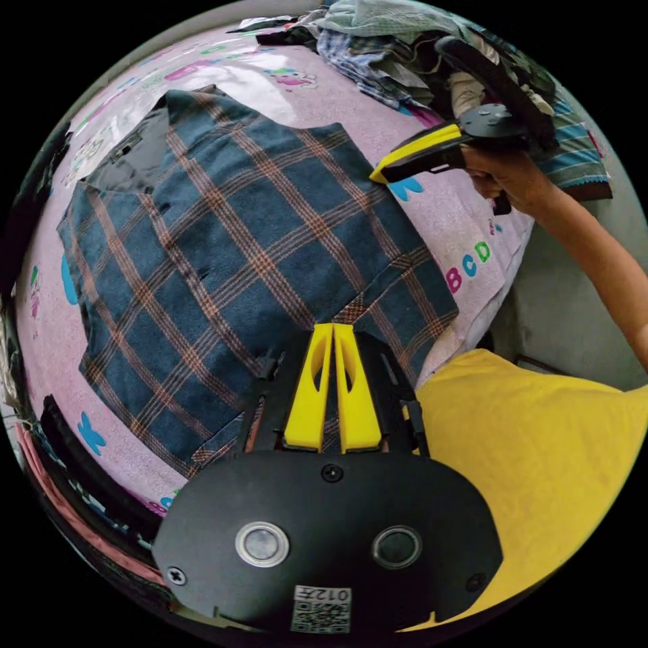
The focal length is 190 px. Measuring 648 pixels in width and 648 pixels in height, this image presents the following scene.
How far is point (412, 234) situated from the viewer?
0.206 meters

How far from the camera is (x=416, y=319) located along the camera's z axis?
0.721 ft

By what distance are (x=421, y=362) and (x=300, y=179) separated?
26.7cm

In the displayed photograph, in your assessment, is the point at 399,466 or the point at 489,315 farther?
the point at 489,315

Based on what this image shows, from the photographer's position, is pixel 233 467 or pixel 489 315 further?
pixel 489 315

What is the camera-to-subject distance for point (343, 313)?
0.190 metres

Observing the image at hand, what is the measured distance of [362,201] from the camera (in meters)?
0.185

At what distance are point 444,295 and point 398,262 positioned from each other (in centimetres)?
8.9

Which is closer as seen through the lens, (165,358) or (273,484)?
(273,484)

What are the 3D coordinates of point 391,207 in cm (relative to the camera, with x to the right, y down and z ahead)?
(7.8, -14.7, 19.6)

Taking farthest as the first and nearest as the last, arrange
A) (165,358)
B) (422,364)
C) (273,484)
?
(422,364), (165,358), (273,484)

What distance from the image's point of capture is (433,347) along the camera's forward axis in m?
0.240

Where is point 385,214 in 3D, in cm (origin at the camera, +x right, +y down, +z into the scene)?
(6.9, -13.4, 19.4)

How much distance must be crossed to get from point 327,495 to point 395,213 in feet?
0.846

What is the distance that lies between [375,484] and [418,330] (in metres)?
0.211

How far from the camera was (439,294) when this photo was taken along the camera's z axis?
22.5 centimetres

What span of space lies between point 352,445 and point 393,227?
223 millimetres

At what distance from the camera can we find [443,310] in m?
0.230

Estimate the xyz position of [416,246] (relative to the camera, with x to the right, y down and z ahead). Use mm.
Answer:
(112, -103, 209)

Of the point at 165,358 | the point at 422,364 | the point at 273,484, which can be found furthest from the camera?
the point at 422,364

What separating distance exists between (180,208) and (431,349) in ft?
1.144

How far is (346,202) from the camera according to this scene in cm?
18.0

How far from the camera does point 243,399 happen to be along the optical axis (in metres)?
0.173
